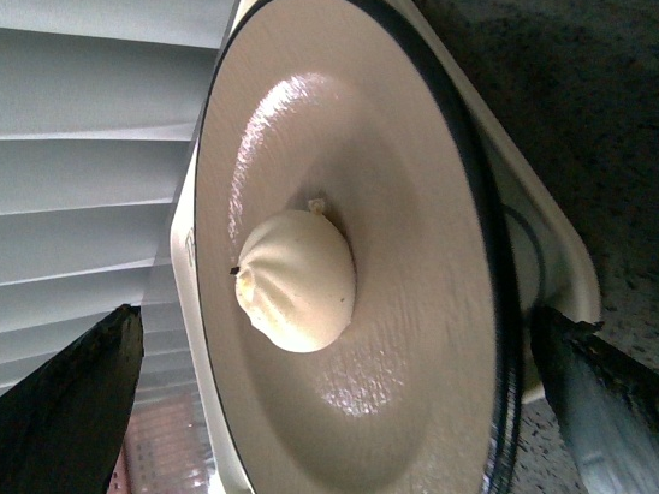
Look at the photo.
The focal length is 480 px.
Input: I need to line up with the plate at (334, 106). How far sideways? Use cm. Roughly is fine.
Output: Probably 1 cm right.
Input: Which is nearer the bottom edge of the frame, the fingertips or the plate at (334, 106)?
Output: The fingertips are closer to the bottom edge than the plate at (334, 106).
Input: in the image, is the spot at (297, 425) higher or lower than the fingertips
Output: In the image, the spot at (297, 425) appears lower than the fingertips.
